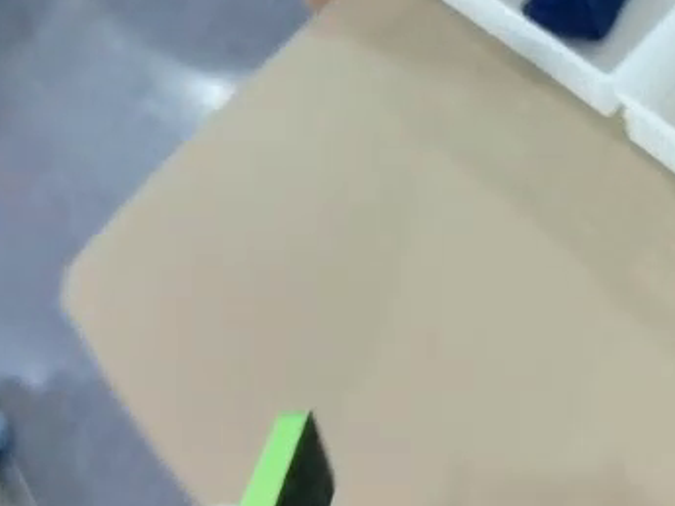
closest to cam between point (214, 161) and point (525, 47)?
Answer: Point (525, 47).
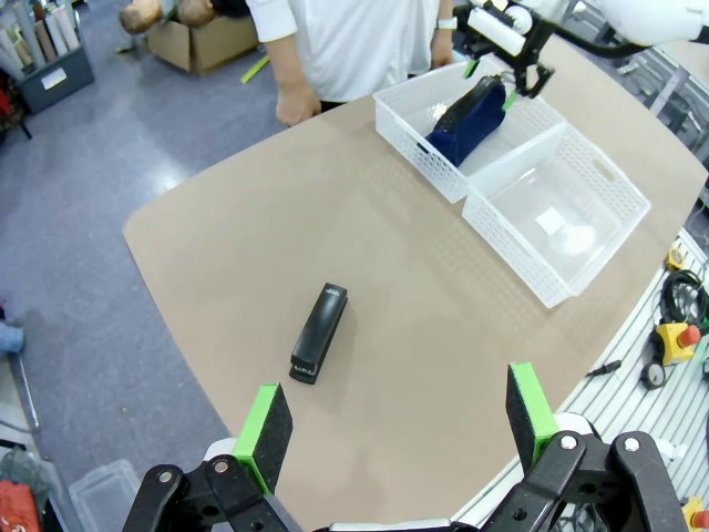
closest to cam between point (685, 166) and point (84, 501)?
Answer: Point (685, 166).
